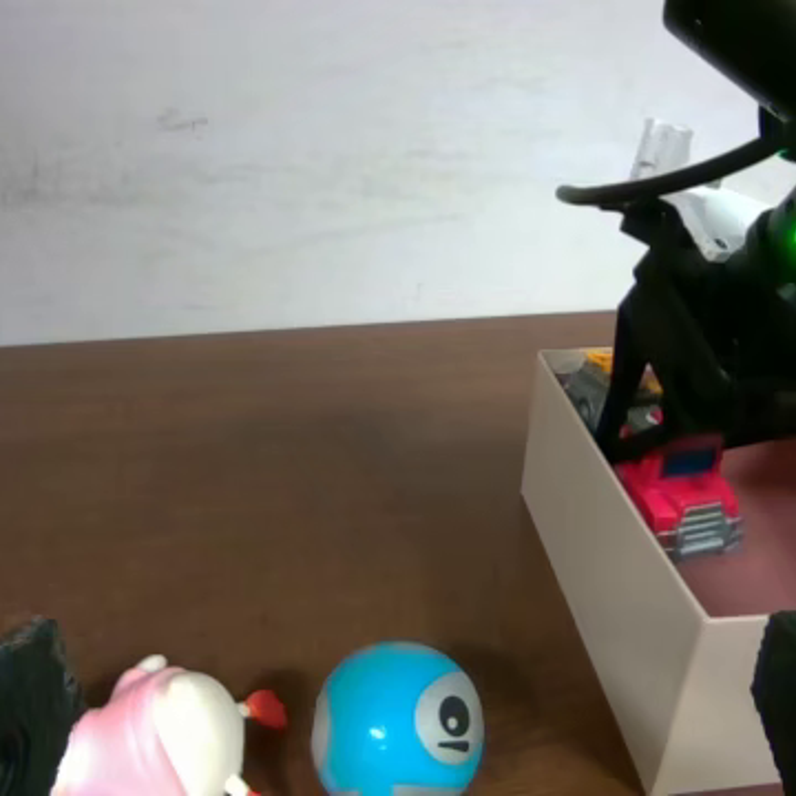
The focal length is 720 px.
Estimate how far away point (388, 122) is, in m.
0.560
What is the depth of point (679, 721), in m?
0.236
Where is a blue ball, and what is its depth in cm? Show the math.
Position in the image: (399, 721)
Endpoints: (315, 718), (483, 718)
Size in pixels = 483 − 315 = 168 px
Real size ≈ 5.5 cm
Depth = focal length × real size / size in pixels = 720 × 5.5 / 168 = 23.6 cm
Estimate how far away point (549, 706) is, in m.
0.294
